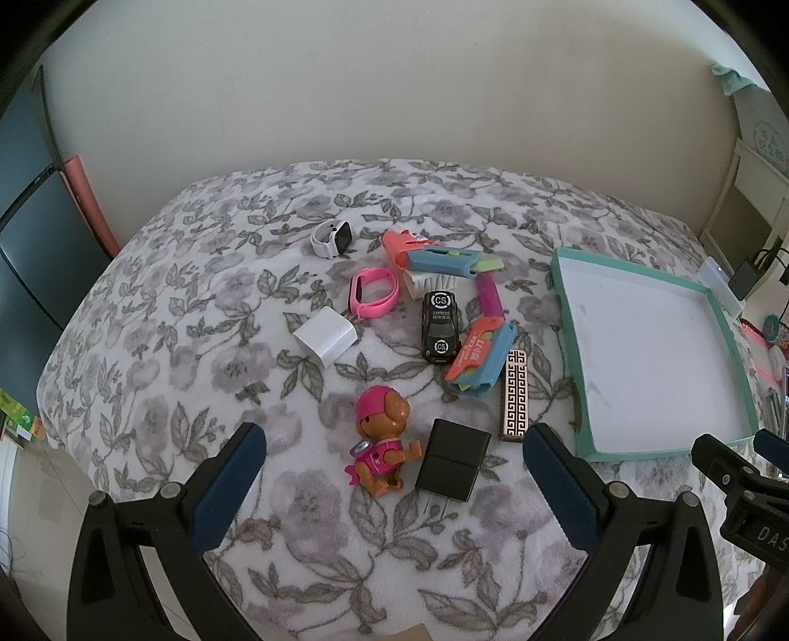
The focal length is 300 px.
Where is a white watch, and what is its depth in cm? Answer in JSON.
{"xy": [331, 238], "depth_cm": 33.6}
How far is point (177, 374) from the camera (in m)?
0.272
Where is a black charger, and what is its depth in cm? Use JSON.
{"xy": [453, 460], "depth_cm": 18.8}
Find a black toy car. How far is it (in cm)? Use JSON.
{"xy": [440, 326], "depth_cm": 25.7}
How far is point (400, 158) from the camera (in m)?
0.544
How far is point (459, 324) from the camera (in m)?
0.285
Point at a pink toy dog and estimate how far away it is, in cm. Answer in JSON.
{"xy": [382, 438], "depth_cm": 20.7}
